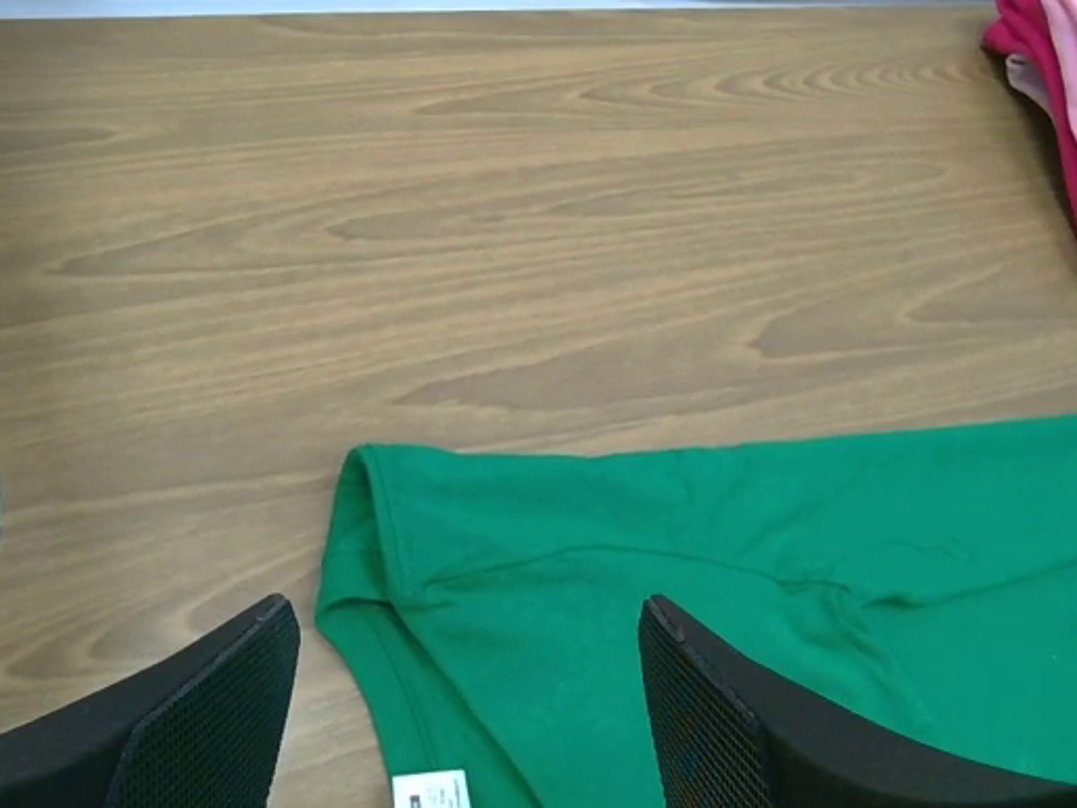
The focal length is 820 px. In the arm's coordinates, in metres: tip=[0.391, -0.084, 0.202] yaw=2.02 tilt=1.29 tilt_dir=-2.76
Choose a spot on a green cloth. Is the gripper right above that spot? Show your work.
Green cloth: at (954, 583)
Going straight down, the gripper lands at: (377, 742)
Offset right in the picture ≈ 0.273 m
Offset up in the picture ≈ 0.080 m
Picture right, in the arm's axes = (cos(yaw), sin(yaw)) = (cos(2.02), sin(2.02)) = (-0.434, 0.901)
Picture up, in the arm's axes = (-sin(yaw), cos(yaw)) = (-0.901, -0.434)
Move = offset right × picture right + offset up × picture up = 0.273 × (-0.434, 0.901) + 0.080 × (-0.901, -0.434) = (-0.191, 0.211) m
Goal = tip + move = (0.391, -0.084) + (-0.191, 0.211) = (0.200, 0.127) m
Distance to move = √((-0.191)² + 0.211²) = 0.285 m
Lined up (within 0.02 m)? 0.285 ≥ 0.02, so no
